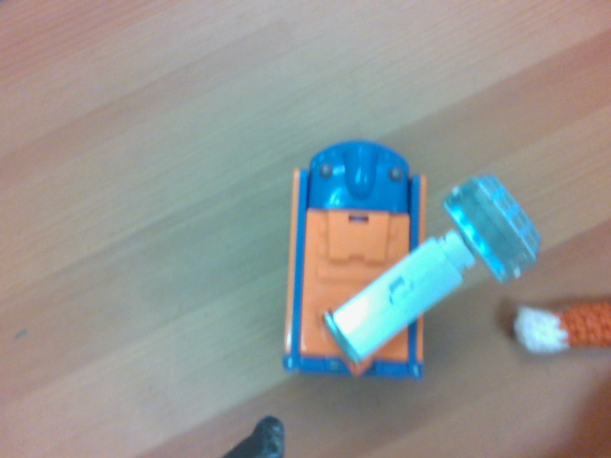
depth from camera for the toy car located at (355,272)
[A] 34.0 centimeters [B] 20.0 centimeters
B
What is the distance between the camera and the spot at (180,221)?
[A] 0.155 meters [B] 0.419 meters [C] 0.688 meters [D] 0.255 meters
D
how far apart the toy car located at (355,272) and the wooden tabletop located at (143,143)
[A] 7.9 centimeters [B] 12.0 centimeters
B
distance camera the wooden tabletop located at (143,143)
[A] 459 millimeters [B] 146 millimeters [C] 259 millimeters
C
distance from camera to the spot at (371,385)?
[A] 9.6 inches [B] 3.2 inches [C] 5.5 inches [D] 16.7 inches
A
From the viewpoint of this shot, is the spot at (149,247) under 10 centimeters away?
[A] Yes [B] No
B
